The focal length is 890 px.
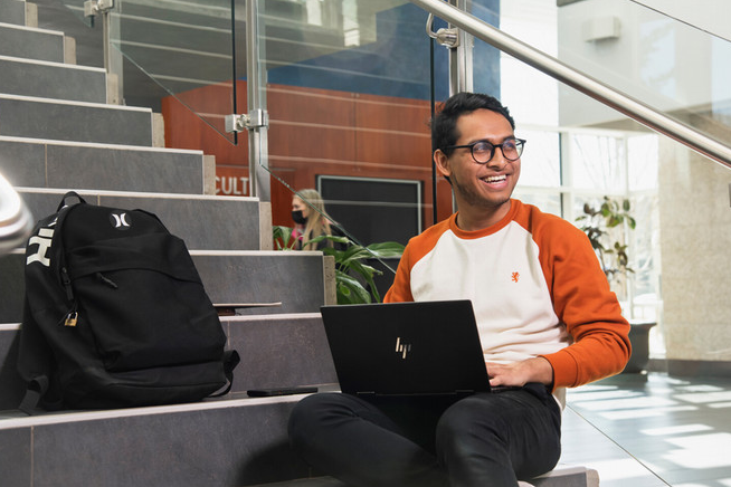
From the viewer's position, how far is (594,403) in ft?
7.36

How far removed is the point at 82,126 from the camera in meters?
3.24

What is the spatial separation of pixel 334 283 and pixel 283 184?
1.27 ft

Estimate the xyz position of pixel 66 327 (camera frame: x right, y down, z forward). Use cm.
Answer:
(-60, 17, 181)

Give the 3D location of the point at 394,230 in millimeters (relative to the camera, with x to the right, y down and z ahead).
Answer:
(80, -36, 2512)

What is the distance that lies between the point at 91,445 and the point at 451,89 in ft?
4.24

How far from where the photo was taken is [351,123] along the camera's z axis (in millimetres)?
2610

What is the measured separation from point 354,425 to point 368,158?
1113 mm

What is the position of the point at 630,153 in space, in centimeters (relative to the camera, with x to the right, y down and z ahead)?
(64, -22, 214)

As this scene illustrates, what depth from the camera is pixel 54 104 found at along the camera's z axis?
3161 mm

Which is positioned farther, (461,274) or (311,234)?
(311,234)

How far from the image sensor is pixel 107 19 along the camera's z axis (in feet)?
12.1

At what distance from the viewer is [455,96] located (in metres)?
1.93

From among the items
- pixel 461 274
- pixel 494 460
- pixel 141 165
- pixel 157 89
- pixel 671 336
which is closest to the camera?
pixel 494 460

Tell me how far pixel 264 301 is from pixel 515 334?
38.5 inches

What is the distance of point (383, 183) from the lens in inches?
100

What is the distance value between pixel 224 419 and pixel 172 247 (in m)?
0.43

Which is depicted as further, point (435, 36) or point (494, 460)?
point (435, 36)

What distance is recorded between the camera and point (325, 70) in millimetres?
2697

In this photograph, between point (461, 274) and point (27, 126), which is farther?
point (27, 126)

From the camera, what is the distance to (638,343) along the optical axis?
2418 mm

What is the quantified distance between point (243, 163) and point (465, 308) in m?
1.69

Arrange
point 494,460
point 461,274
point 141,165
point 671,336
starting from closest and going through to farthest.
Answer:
1. point 494,460
2. point 461,274
3. point 671,336
4. point 141,165
